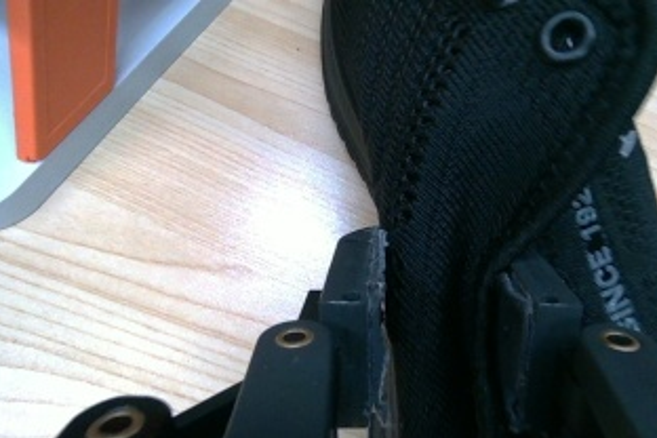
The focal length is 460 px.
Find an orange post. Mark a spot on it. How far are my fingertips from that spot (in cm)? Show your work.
Where the fingertips would meet: pixel (429, 279), depth ≈ 11.2 cm
Orange post: pixel (64, 30), depth ≈ 13.2 cm
Forward = object depth - fingertip depth = 13.2 - 11.2 = 2.0 cm
Right of the fingertips ≈ -10.4 cm
Down from the fingertips ≈ -7.1 cm
Straight-line distance = sqrt(forward^2 + right^2 + down^2) = sqrt(2.0^2 + (-10.4)^2 + (-7.1)^2) = 12.8 cm
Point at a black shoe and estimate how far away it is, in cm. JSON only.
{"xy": [485, 91], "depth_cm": 9.0}
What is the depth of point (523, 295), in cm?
8.0
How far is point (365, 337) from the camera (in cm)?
7.9
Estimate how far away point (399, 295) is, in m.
0.107
